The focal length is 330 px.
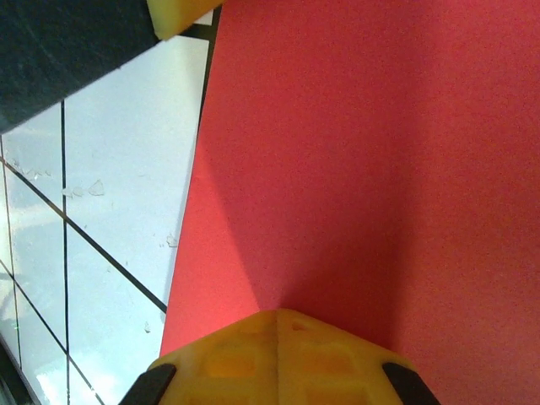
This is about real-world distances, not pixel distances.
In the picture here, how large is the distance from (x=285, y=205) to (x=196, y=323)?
2.43 inches

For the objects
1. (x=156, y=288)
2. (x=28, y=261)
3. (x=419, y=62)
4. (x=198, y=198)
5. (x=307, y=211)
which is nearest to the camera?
(x=419, y=62)

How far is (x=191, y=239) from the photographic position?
0.369 feet

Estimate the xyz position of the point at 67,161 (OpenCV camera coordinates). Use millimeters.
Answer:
(-101, -22, 165)

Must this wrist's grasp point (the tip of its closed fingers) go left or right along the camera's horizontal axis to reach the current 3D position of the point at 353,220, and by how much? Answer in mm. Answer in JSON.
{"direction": "right", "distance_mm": 17}

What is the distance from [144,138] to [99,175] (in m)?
0.042

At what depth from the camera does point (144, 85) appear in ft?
0.379

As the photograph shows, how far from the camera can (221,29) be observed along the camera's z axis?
0.293ft

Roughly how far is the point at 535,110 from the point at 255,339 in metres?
0.067

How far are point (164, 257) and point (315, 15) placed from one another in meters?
0.095

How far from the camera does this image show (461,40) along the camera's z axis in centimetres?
5.7

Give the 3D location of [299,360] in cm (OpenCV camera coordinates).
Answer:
(0.6, 3.1, 6.6)

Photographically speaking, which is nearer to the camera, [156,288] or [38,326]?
[156,288]

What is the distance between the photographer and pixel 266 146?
0.286 feet

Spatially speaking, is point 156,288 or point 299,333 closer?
point 299,333

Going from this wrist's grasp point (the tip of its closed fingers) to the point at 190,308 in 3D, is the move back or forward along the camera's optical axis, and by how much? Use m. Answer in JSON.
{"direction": "forward", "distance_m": 0.027}

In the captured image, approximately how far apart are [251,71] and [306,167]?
2.9 centimetres

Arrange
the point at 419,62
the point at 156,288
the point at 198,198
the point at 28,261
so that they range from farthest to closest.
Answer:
the point at 28,261, the point at 156,288, the point at 198,198, the point at 419,62

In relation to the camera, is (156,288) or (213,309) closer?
(213,309)

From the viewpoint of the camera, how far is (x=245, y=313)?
10.2 centimetres

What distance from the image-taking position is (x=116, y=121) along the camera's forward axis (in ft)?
0.429

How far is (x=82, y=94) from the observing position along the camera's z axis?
14.5 cm

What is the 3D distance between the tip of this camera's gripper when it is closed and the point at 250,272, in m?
0.018

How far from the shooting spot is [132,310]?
0.489ft

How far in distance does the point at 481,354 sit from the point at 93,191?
0.156m

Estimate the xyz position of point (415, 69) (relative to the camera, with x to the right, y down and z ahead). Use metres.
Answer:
(0.027, -0.026, 0.062)

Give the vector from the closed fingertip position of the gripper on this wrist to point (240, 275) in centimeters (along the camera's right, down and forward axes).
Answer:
(-1.1, -1.3, 0.8)
